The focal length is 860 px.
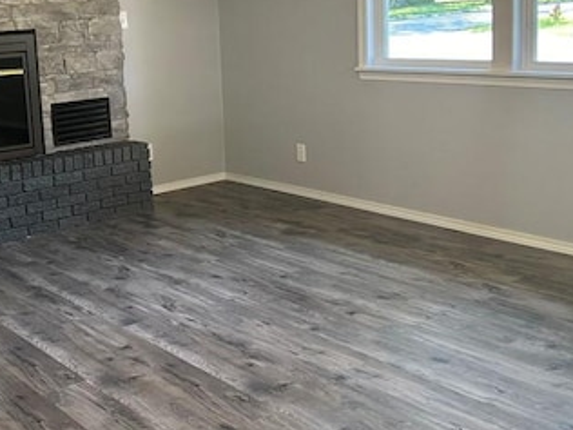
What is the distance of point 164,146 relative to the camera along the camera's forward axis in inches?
234

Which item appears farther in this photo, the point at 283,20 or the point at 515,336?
the point at 283,20

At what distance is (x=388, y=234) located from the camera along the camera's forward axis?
190 inches

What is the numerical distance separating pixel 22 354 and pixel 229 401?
914 mm

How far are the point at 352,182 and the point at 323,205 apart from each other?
236 millimetres

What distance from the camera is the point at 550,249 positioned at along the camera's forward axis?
176 inches

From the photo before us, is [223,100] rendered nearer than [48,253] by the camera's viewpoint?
No

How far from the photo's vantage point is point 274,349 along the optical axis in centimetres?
331

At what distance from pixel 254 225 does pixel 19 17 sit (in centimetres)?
188

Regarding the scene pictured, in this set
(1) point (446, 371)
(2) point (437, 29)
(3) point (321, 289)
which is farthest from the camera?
(2) point (437, 29)

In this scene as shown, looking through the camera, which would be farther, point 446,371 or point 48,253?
point 48,253

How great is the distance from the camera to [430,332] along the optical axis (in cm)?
346

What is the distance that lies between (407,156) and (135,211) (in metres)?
1.71

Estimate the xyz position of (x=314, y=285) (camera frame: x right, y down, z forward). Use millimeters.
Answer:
(123, 321, 4008)

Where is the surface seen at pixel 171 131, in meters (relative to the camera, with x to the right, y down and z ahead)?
(-0.81, -0.58, 5.96)

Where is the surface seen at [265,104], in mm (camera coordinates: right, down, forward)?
(-145, -759, 5877)

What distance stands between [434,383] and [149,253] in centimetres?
199

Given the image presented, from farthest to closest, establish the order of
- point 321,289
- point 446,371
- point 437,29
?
point 437,29, point 321,289, point 446,371

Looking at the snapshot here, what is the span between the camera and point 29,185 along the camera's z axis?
4.92m

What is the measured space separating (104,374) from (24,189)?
213 centimetres

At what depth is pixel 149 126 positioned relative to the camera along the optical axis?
582 cm

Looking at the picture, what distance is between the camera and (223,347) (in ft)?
10.9

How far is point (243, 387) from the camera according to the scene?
9.82 ft
